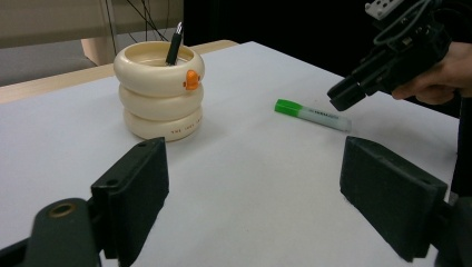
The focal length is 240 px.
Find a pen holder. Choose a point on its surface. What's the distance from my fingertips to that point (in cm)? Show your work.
Where the fingertips would meet: pixel (256, 149), depth ≈ 11.4 cm
Pen holder: pixel (161, 88), depth ≈ 25.5 cm
Forward = object depth - fingertip depth = 25.5 - 11.4 = 14.1 cm
Right of the fingertips ≈ -8.8 cm
Down from the fingertips ≈ -5.5 cm
Straight-line distance = sqrt(forward^2 + right^2 + down^2) = sqrt(14.1^2 + (-8.8)^2 + (-5.5)^2) = 17.5 cm
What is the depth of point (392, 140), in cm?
37.3
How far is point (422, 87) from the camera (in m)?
0.284
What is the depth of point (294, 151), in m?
0.323
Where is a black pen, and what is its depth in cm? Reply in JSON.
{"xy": [170, 59], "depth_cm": 28.7}
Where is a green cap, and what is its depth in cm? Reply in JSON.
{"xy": [288, 108], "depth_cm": 38.4}
